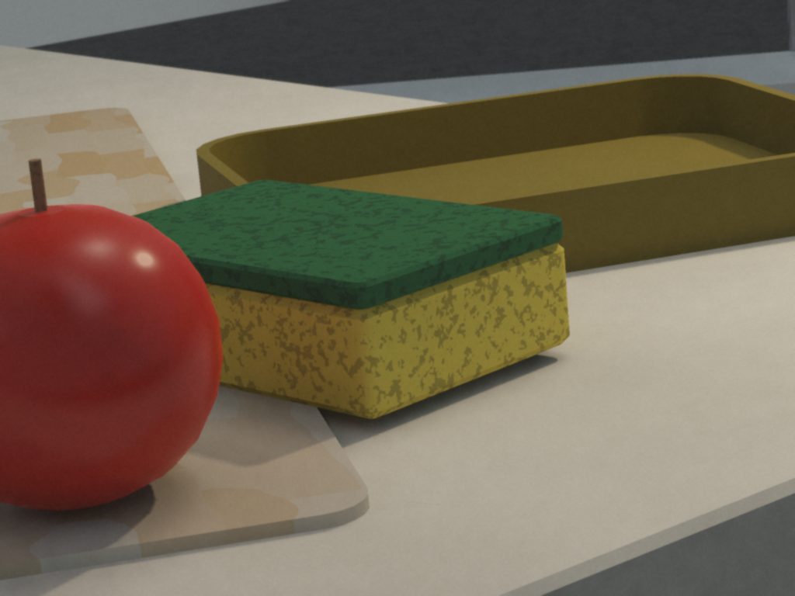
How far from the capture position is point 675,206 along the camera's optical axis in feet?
1.99

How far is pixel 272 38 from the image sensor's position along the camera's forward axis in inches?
214.92

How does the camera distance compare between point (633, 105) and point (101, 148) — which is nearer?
point (633, 105)

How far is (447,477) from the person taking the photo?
1.483 feet

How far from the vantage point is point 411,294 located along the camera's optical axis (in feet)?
1.60

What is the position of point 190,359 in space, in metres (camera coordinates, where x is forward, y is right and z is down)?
(0.428, -0.040, 0.012)

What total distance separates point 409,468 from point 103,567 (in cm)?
7.2

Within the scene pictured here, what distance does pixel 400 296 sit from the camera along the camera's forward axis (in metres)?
0.48

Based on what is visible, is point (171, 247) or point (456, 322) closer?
point (171, 247)

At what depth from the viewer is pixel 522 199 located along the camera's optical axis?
0.59 m

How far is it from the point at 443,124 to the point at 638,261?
0.15 metres

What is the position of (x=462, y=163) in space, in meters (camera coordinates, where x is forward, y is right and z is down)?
(0.741, 0.021, -0.045)

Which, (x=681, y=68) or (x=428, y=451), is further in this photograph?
(x=681, y=68)

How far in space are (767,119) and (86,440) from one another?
354 mm

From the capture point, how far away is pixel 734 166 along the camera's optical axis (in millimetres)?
609

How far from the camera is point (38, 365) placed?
0.41 meters

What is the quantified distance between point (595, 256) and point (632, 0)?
5.03 m
